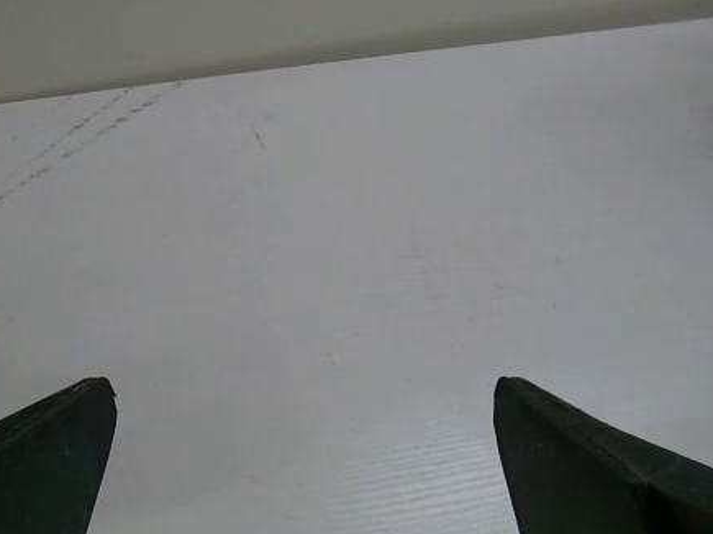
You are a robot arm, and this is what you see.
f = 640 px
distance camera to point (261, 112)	18.4 inches
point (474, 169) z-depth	18.0 inches
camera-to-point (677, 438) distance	14.4 inches
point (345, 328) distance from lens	15.1 inches
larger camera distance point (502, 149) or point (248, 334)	Point (502, 149)
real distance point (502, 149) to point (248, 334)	8.9 inches
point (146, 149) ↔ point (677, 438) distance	14.9 inches
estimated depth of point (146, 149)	17.3 inches
